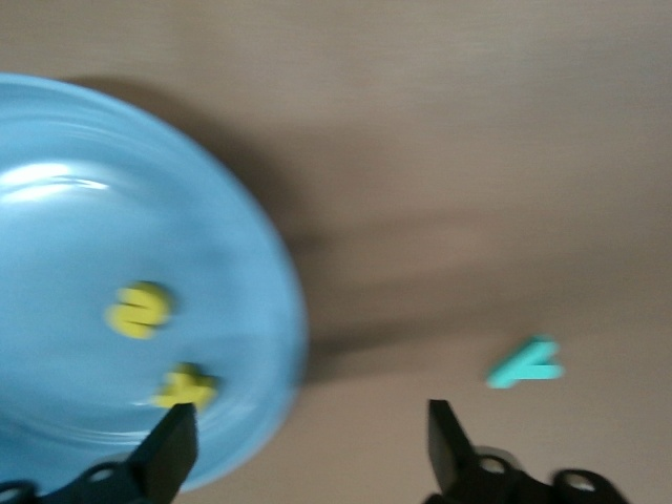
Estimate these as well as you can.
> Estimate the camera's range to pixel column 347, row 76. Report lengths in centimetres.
16.1
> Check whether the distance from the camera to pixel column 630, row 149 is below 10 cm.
no
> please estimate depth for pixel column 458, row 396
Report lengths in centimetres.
22.0
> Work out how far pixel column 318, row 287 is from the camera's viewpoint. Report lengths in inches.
7.6
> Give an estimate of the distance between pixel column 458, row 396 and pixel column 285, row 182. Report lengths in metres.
0.146
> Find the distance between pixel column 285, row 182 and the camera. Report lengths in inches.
6.9
